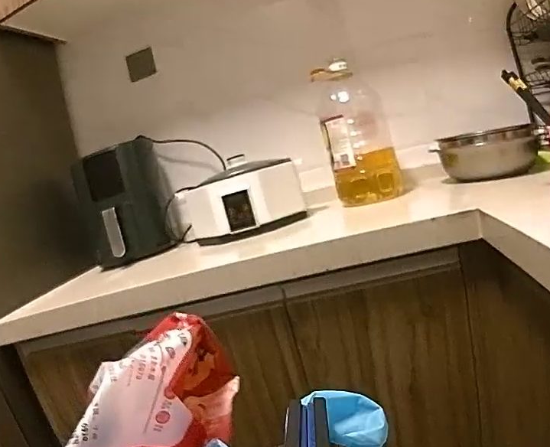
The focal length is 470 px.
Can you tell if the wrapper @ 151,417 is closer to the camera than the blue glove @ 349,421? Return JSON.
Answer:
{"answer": false}
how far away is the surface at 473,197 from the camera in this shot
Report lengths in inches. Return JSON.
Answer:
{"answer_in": 30.6}
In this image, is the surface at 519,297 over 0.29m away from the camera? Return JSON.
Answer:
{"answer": true}
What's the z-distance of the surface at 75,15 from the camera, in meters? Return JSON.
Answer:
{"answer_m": 1.159}
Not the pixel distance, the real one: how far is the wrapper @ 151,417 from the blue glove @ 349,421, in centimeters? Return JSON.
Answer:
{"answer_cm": 8.1}
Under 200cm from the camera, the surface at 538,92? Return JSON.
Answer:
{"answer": true}
